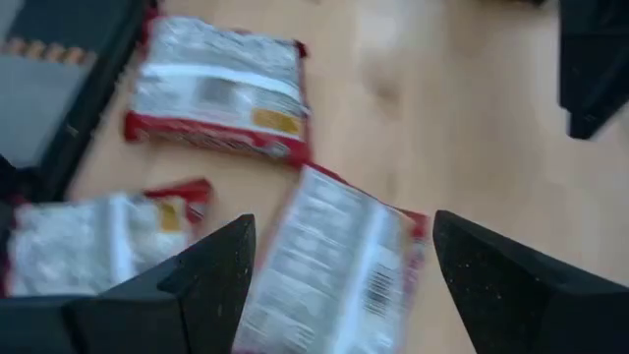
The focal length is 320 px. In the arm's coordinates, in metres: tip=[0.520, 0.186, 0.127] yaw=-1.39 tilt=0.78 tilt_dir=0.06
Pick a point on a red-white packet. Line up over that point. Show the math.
Red-white packet: pixel (334, 270)
Spot straight below the gripper: (316, 268)
Gap right in the picture ≈ 0.011 m
Gap up in the picture ≈ -0.001 m
Picture right, in the arm's axes = (cos(yaw), sin(yaw)) = (cos(-1.39), sin(-1.39)) = (0.180, -0.984)
Picture up, in the arm's axes = (-sin(yaw), cos(yaw)) = (0.984, 0.180)
Move = gap right × picture right + gap up × picture up = 0.011 × (0.180, -0.984) + (-0.001) × (0.984, 0.180) = (0.001, -0.011) m
Goal = tip + move = (0.520, 0.186) + (0.001, -0.011) = (0.521, 0.175) m
Length of the move = √(0.001² + (-0.011)²) = 0.011 m
Lined up to begin with (within 0.02 m)? 0.011 < 0.02, so yes
